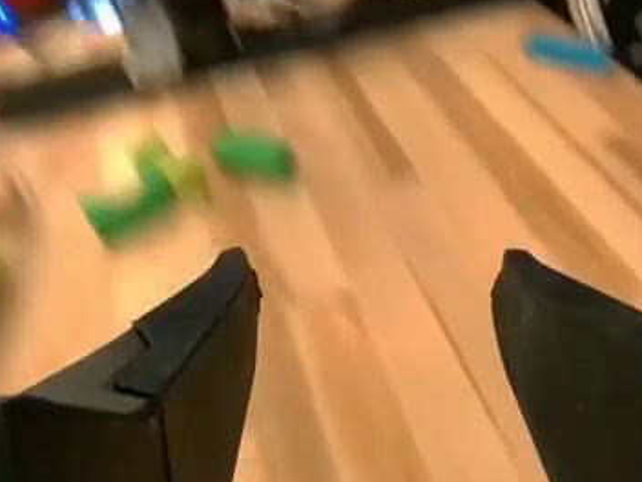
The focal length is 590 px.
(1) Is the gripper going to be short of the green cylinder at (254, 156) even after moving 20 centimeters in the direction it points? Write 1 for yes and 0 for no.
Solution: 1
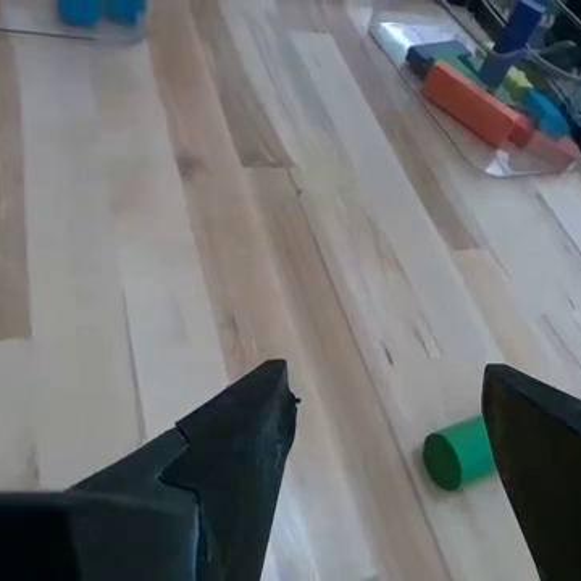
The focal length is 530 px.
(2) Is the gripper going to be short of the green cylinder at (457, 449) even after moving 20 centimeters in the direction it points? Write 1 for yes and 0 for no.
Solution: 0
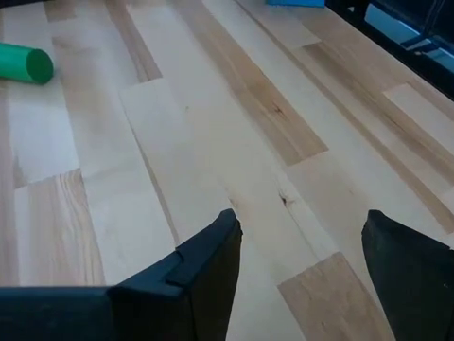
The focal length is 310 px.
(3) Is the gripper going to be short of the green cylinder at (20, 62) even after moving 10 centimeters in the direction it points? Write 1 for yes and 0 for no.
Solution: 1
